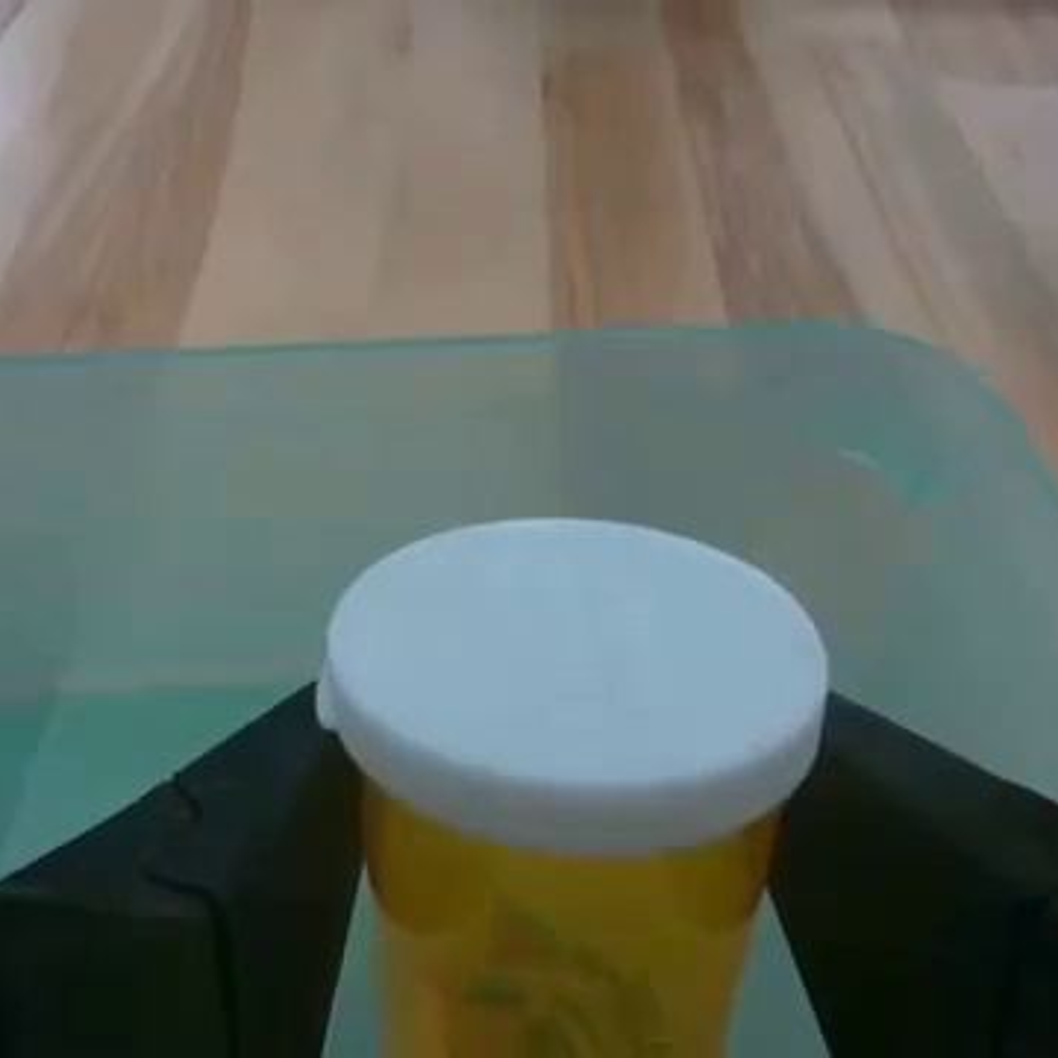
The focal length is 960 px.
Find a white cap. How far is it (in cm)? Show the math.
Pixel: (574, 674)
Edges: (332, 646), (819, 727)
Size in pixels = √((819 - 332)² + (727 - 646)²) = 494 px
Real size ≈ 4.0 cm
Depth = focal length × real size / size in pixels = 960 × 4.0 / 494 = 7.8 cm
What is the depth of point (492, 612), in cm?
8.5
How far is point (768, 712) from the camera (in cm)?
7.5
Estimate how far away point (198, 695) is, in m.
0.16
